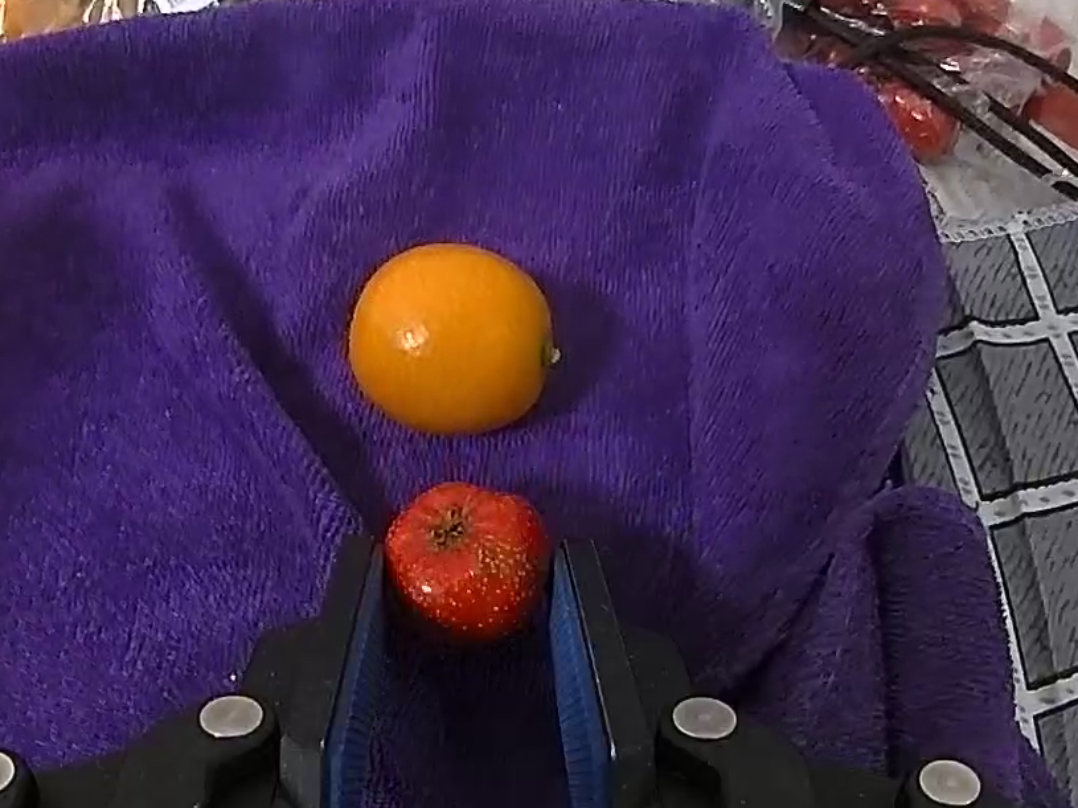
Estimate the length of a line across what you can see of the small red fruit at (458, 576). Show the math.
Actual size: about 2.3 cm
Edge pixels: (441, 637), (484, 487)
Size in pixels = sqrt((484 - 441)^2 + (637 - 487)^2) = 156 px
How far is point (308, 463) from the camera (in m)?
0.136
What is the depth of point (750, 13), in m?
0.181
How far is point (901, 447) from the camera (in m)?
0.108
